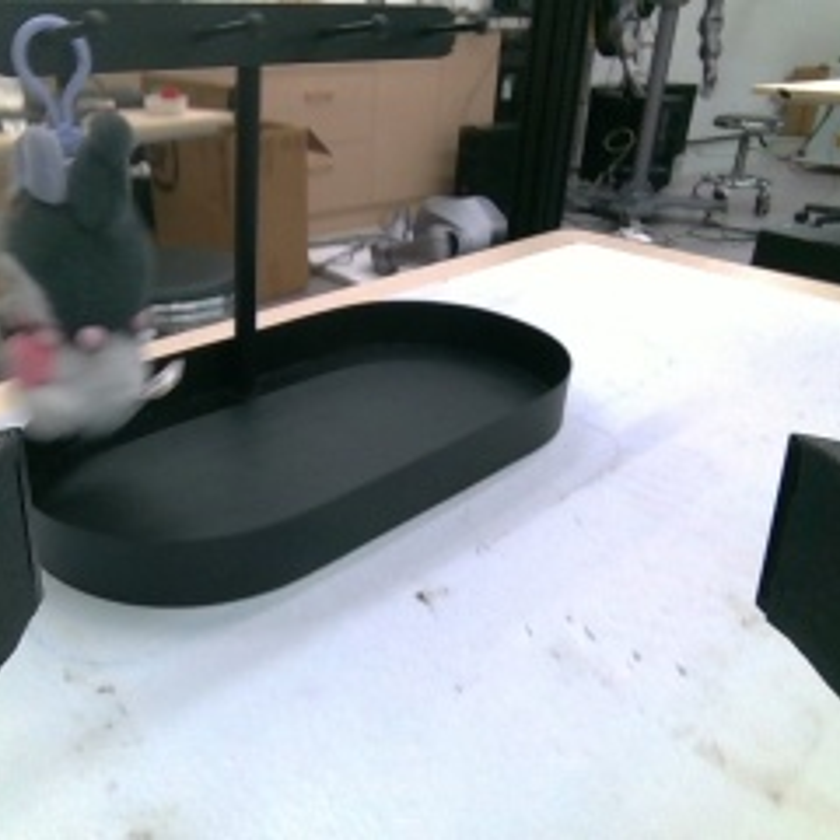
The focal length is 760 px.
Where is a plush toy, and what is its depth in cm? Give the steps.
Location: (78, 260)
Edges: (2, 281), (152, 270)
Span in the image = √((152 - 2)² + (281 - 270)²) = 150 px
Actual span ≈ 5.9 cm
Distance = focal length × actual span / span in the image = 760 × 5.9 / 150 = 29.9 cm
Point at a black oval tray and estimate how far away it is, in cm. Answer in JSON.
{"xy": [397, 397], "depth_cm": 42.4}
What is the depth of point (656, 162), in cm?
371.2
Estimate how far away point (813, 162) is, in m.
3.978
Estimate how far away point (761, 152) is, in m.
4.056
